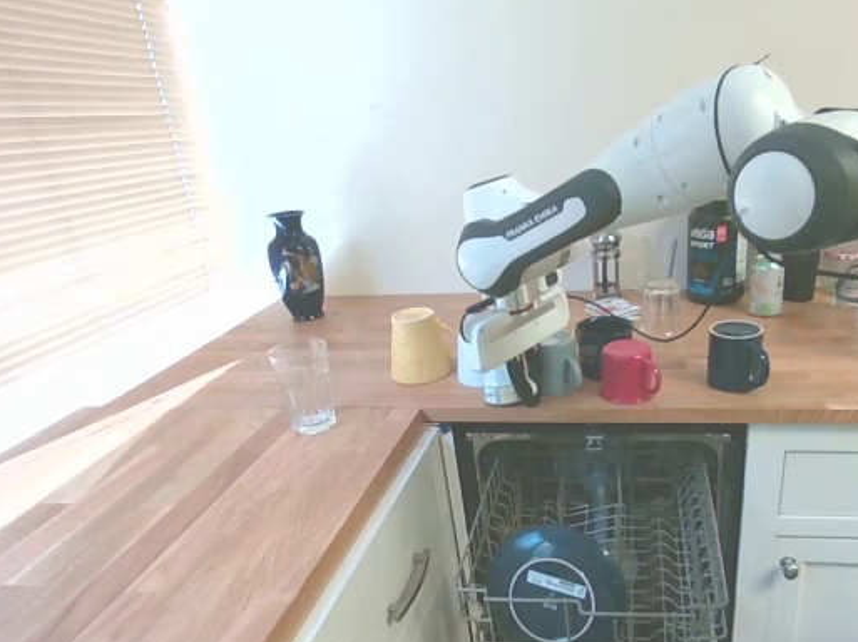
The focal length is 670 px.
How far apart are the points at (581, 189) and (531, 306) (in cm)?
30.8
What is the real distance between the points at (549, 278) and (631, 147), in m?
0.339
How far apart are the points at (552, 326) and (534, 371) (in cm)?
7.6
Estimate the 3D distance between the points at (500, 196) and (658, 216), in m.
0.262
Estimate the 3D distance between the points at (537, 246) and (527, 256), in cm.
2.0
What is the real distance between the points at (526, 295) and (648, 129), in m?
0.338
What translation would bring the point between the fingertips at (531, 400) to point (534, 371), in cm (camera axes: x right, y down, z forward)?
0.5, -4.5, -2.1
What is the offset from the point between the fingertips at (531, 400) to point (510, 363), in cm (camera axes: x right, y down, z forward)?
-3.1, -5.8, -4.6
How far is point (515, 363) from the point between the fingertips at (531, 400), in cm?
8.2
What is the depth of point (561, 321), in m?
1.056
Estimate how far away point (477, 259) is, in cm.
80.6
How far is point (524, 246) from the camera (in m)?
0.767
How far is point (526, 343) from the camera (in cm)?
100.6
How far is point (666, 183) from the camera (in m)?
0.669
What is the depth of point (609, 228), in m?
0.719
